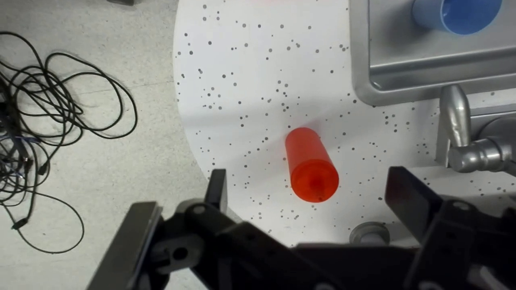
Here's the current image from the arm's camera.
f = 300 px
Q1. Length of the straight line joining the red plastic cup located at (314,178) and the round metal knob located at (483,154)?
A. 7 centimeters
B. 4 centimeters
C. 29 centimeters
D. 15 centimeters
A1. D

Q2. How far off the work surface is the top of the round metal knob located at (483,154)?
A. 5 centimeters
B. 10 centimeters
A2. A

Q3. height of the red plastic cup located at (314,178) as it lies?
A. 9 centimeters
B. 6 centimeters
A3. A

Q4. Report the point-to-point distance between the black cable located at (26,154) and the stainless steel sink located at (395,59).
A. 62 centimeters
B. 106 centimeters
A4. B

